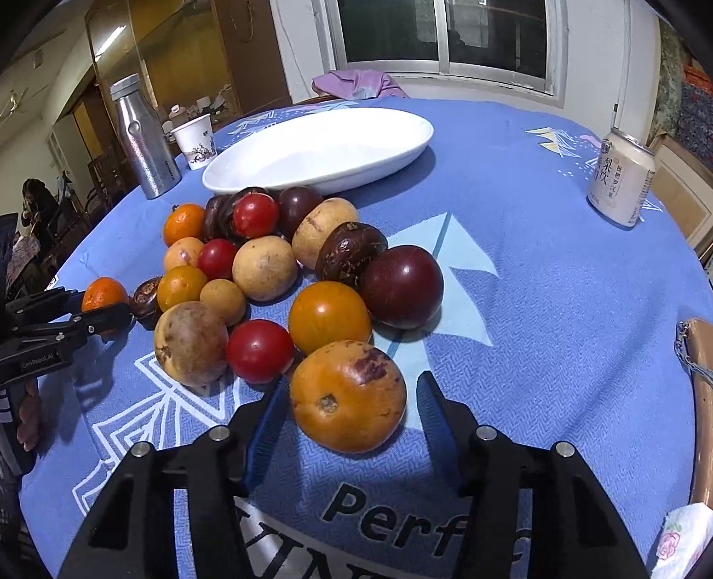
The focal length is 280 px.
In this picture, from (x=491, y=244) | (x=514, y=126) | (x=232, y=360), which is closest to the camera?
(x=232, y=360)

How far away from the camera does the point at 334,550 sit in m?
0.074

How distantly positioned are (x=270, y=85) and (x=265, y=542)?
1.591 metres

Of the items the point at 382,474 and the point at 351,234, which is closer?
the point at 382,474

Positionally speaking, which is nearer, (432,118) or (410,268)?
(410,268)

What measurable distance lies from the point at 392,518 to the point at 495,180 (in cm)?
28.2

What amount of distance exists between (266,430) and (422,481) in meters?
0.066

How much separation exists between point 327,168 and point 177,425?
0.863 ft

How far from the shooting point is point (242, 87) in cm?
95.8

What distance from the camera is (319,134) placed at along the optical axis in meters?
0.357

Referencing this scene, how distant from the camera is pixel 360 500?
0.091m

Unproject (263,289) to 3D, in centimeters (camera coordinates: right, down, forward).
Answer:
(-5.4, 0.0, 15.9)

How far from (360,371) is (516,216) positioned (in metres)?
0.194

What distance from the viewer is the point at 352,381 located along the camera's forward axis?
9.0 cm

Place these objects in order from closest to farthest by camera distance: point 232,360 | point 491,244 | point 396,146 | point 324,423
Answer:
point 324,423, point 232,360, point 491,244, point 396,146

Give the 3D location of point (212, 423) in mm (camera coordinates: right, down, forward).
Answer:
(-74, 67, 119)

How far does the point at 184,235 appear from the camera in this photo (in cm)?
20.1

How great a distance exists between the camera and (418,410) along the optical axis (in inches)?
4.39

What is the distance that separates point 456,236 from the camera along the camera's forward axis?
0.628 feet

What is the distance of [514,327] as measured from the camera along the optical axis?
137 millimetres

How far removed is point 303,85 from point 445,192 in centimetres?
147.5

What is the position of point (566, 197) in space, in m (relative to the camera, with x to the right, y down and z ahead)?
(0.215, -0.098, 0.221)

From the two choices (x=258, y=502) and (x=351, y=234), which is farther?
(x=351, y=234)
